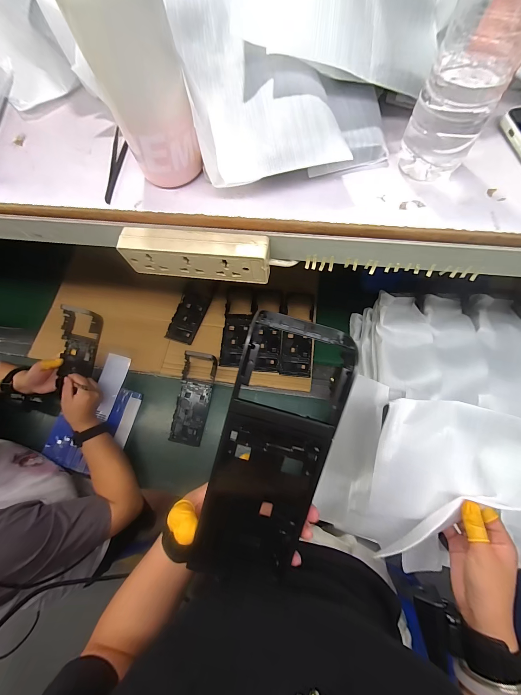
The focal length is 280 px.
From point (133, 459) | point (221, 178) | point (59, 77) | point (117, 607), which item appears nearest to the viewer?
point (221, 178)

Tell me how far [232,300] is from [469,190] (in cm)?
57.1

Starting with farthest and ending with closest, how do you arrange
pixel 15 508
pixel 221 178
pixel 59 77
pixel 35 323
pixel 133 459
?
pixel 35 323
pixel 133 459
pixel 15 508
pixel 59 77
pixel 221 178

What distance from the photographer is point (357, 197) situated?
11.40 inches

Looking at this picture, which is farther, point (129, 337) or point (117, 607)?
point (129, 337)

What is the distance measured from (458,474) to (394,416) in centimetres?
11.5

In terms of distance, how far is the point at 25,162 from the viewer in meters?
0.359

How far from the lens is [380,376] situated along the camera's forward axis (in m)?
0.538

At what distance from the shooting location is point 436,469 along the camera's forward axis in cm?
31.9

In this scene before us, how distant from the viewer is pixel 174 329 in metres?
0.765

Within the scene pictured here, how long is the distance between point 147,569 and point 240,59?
57.5cm

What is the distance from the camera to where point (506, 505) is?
293 mm

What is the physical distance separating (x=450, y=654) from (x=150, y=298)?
98.7cm

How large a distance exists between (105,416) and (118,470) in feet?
0.470

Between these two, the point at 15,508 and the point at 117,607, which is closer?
the point at 117,607

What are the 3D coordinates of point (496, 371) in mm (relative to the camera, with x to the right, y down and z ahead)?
(417, 42, 489)

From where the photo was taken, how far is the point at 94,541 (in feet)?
1.807

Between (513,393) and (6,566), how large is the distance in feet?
2.935

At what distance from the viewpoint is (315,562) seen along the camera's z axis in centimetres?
36.7

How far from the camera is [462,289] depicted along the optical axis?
56.6 centimetres

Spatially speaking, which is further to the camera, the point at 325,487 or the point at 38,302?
the point at 38,302

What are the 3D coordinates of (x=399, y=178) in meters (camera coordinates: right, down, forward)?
(0.146, -0.179, 0.292)

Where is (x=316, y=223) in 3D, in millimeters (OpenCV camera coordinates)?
(57, -126, 282)
